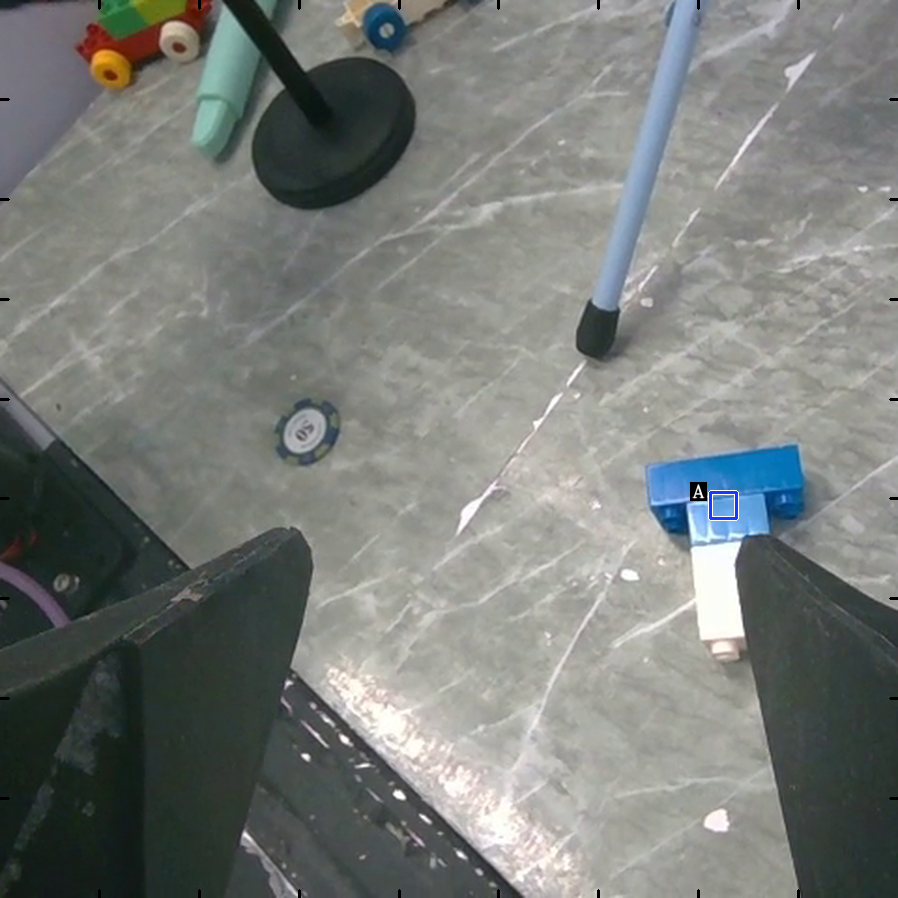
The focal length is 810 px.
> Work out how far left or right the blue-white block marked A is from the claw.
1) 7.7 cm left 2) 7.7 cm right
2
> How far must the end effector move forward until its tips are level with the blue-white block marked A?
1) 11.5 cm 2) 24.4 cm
1
